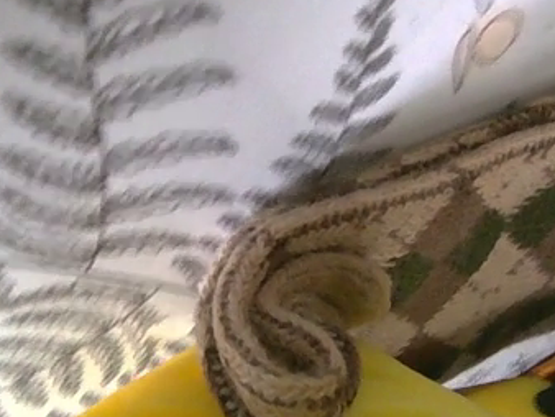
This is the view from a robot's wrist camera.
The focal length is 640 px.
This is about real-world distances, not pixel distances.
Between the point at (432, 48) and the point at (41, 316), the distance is 56 millimetres.
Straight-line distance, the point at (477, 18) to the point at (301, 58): 24 millimetres.
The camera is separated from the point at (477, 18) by 74 millimetres.
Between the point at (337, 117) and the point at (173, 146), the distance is 21 millimetres.
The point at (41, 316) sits 76 millimetres from the camera.
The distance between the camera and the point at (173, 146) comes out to 66 millimetres.
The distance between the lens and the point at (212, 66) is 61 millimetres.
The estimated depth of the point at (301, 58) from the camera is 65 millimetres.
